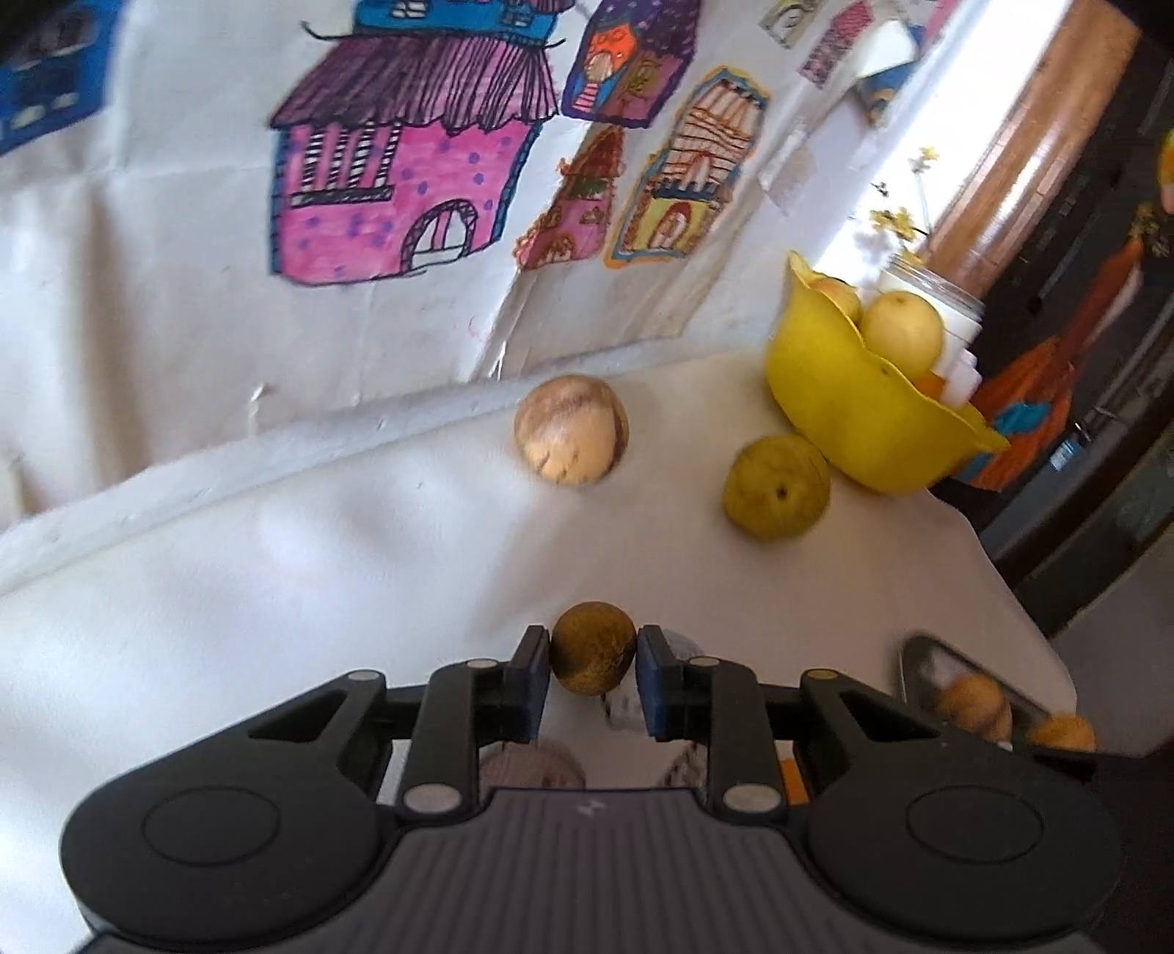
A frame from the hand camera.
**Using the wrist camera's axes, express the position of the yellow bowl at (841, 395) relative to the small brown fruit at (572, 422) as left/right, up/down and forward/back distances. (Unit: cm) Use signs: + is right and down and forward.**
16.8, -3.9, 11.0

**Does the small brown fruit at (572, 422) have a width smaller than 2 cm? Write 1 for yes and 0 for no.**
0

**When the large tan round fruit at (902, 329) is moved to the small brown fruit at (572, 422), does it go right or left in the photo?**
left

